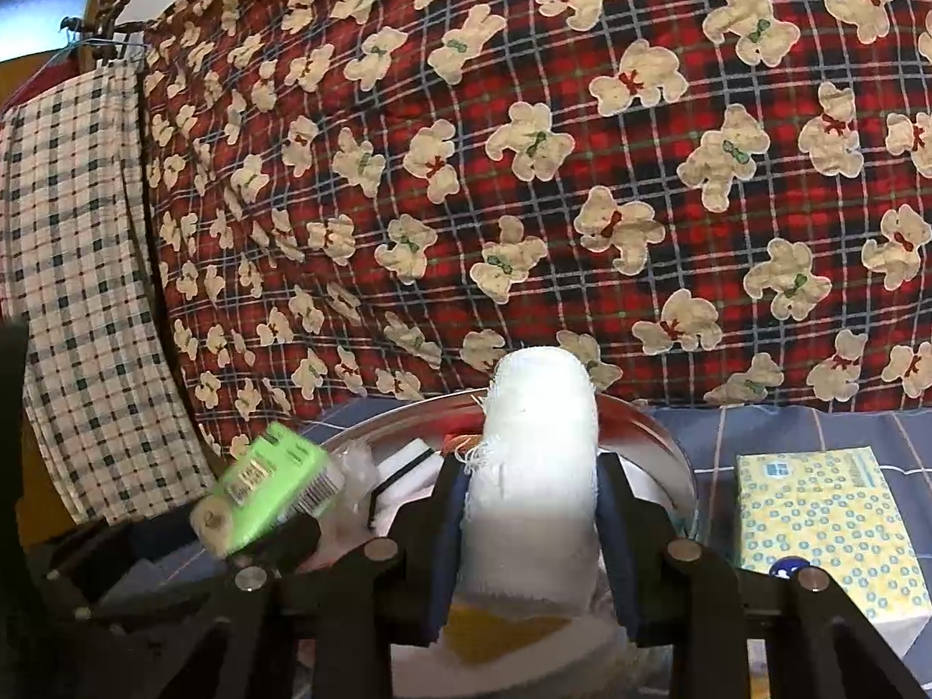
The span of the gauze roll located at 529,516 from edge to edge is 1.3 in.
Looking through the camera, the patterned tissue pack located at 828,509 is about 6.7 in away.
